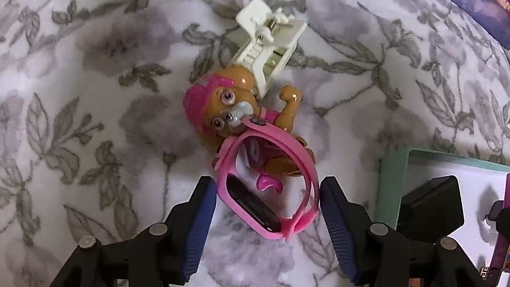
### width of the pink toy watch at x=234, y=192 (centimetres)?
My estimate is 6 centimetres.

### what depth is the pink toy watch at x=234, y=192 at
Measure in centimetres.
Roughly 12 centimetres.

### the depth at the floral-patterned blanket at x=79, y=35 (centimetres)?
Somewhere near 14 centimetres.

